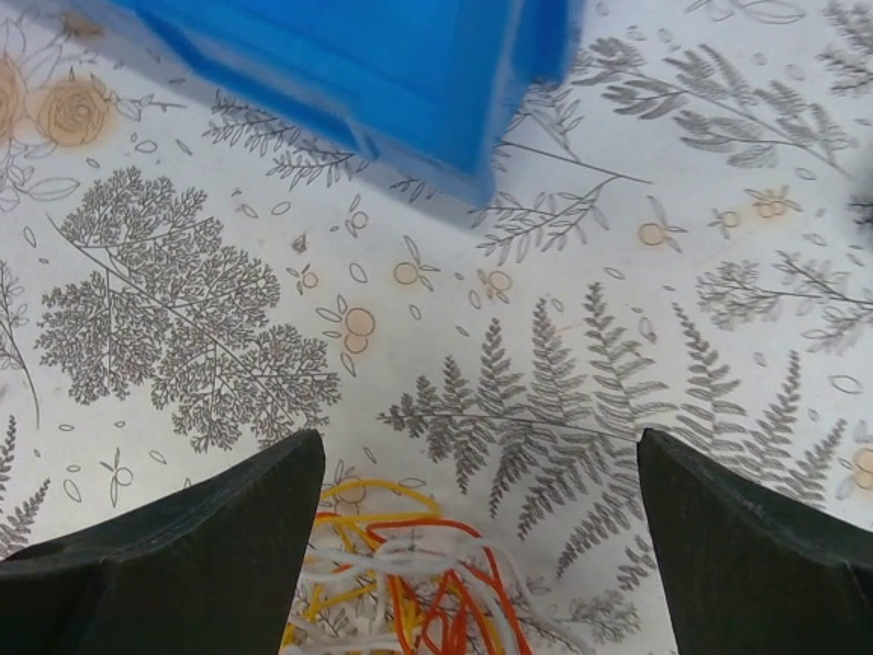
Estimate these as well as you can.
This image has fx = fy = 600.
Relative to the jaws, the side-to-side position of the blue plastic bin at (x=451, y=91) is 0.8 centimeters left.
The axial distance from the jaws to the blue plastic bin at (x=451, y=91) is 7.4 centimeters.
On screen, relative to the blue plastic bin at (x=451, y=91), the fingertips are lower.
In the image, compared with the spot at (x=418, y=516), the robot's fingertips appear higher.
